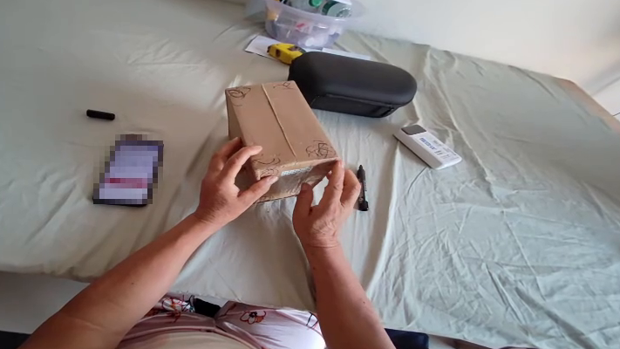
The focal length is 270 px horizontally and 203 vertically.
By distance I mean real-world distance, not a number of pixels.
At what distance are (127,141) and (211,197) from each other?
0.242m

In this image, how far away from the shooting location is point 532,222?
26.44 inches

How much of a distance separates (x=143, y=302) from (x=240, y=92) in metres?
0.396

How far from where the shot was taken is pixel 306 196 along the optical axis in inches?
15.08

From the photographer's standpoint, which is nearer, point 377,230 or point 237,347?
point 237,347

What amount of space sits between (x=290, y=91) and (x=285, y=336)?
1.645 ft

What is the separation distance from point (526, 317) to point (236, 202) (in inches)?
20.47

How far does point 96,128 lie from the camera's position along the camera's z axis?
42.9cm

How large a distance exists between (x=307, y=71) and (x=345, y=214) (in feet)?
1.439

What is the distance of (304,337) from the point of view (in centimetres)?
42.3

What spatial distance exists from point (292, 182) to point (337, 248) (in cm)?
14.9

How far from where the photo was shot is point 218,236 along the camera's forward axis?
15.23 inches

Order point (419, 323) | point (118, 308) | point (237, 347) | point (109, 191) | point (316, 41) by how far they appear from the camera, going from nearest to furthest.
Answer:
point (118, 308), point (237, 347), point (109, 191), point (419, 323), point (316, 41)

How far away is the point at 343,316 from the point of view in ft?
1.119

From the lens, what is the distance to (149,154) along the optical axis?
1.400ft

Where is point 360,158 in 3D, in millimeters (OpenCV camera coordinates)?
(100, -43, 618)

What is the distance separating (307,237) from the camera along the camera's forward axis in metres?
0.373

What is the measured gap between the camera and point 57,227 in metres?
0.305

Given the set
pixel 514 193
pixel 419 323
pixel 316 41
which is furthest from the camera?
pixel 316 41

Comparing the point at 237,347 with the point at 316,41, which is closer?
the point at 237,347

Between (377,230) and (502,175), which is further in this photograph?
(502,175)

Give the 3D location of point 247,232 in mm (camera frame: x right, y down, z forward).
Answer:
(-95, 119, 409)

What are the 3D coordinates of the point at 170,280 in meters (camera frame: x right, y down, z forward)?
(-0.170, 0.175, 0.302)
